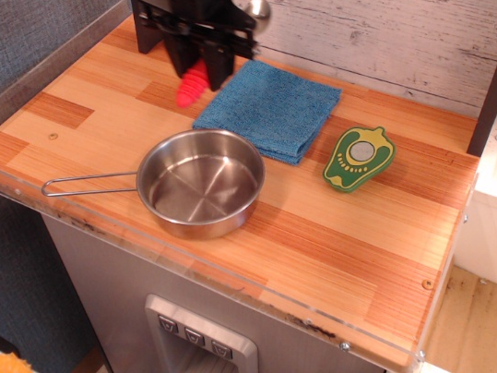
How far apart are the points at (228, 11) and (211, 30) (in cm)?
1.8
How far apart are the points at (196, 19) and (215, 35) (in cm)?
1.8
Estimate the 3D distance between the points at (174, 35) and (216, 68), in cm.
4.1
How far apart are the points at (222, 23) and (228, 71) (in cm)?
6.4
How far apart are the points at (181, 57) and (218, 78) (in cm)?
3.7
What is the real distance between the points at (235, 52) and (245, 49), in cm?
1.1
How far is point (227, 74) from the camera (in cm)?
45.7
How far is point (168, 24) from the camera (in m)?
0.427
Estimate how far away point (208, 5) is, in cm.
40.5
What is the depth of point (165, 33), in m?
0.427
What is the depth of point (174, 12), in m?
0.410
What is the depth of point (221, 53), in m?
0.418
